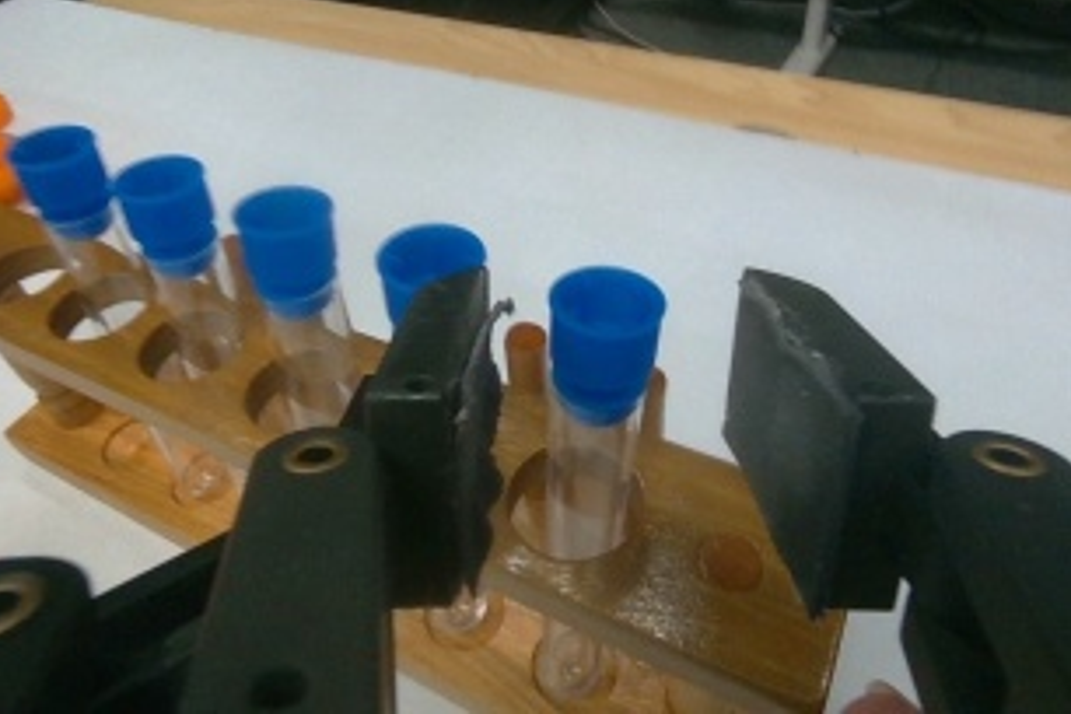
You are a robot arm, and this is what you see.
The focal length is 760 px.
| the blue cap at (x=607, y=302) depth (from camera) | 0.105 meters |
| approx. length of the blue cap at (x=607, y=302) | 0.023 meters |
